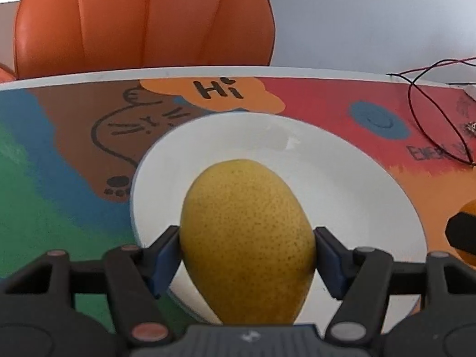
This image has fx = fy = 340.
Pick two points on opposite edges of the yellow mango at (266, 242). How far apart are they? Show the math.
Actual size ≈ 5.2 cm
Edge pixels: (181, 242), (314, 242)
Size in pixels = 314 - 181 = 133 px
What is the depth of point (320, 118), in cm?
39.6
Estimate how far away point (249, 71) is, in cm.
45.4
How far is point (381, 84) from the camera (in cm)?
54.8
